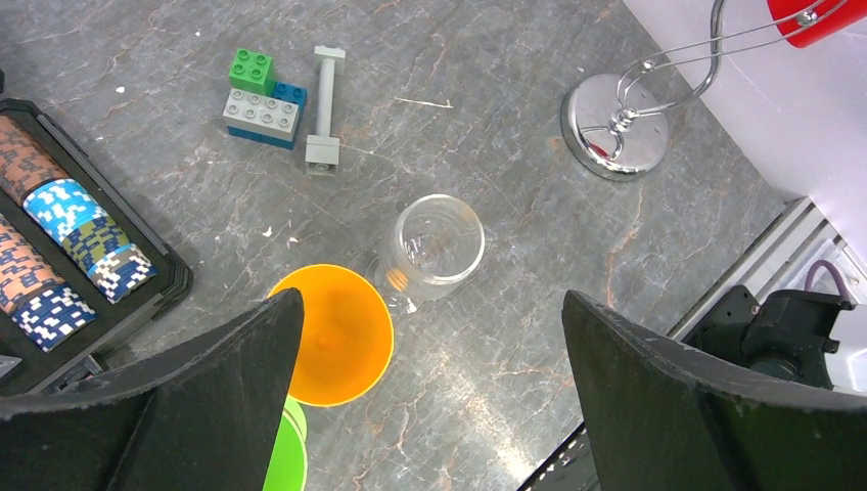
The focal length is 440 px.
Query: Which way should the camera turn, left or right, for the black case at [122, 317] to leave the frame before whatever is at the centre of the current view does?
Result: Right
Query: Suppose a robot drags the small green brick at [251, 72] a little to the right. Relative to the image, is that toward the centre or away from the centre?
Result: Toward the centre
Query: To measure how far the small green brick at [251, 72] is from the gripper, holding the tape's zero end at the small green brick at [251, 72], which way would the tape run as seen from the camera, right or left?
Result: Right
